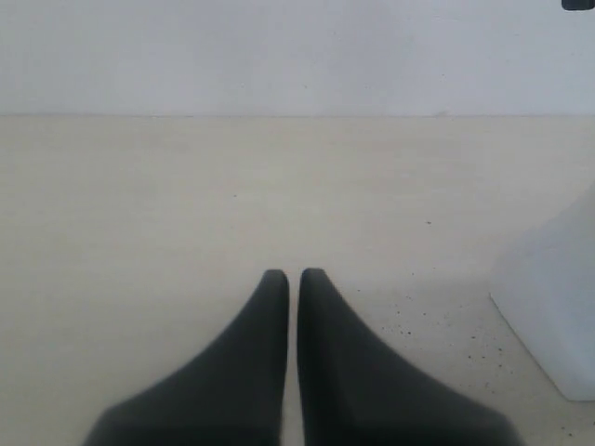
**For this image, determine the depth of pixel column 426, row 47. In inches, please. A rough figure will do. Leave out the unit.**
25

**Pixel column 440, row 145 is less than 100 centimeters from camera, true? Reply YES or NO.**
YES.

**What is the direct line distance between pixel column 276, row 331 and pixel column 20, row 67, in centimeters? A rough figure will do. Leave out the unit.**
63

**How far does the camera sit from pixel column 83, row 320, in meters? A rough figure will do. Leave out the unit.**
0.34

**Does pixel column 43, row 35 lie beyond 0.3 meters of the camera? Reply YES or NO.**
YES.

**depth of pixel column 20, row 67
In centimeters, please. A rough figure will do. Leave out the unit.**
58

